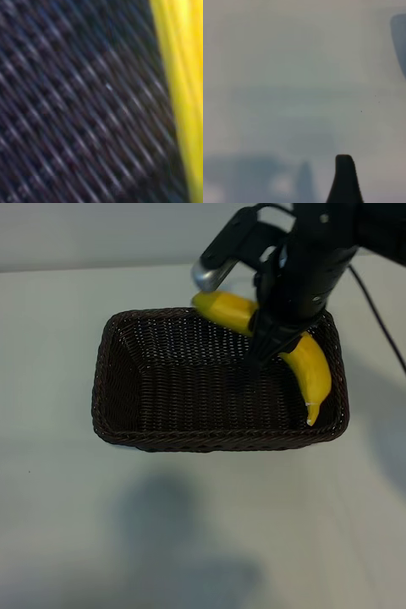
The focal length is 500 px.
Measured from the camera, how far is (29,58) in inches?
10.34

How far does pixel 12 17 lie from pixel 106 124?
78mm

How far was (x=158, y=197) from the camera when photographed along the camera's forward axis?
28.6 centimetres

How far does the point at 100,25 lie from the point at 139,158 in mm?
77

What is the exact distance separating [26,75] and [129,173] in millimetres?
79

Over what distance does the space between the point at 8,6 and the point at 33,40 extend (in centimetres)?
2.2

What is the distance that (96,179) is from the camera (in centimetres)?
27.7

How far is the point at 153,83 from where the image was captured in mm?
280

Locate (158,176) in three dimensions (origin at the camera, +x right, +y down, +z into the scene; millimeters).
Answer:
(32, 42, 285)

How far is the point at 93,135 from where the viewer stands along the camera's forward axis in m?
0.275

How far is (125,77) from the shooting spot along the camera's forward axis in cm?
27.6

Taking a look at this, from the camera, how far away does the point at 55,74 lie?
26.7cm

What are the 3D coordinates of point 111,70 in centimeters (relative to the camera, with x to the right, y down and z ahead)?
(0.5, -1.7, 27.4)

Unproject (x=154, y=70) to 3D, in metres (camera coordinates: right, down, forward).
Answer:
(0.029, -0.017, 0.279)

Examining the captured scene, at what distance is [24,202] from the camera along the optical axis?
269mm

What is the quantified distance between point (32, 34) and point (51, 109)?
0.136 feet

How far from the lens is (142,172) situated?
0.283 metres

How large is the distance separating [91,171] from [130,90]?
0.162 ft
